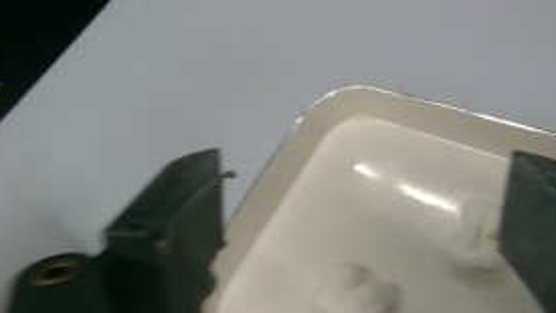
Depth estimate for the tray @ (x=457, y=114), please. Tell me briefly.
Maybe 18.8 cm.
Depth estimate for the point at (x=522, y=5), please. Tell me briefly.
Maybe 22.2 cm.
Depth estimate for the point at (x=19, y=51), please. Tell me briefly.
Maybe 66.2 cm.
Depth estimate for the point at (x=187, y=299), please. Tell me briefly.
Maybe 7.9 cm.
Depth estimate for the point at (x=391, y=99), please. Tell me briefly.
Maybe 21.1 cm.
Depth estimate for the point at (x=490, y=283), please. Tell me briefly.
Maybe 16.1 cm.
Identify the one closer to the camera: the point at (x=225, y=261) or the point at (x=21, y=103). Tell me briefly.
The point at (x=225, y=261), I think.
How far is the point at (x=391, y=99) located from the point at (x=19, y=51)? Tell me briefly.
The distance is about 63.0 cm.
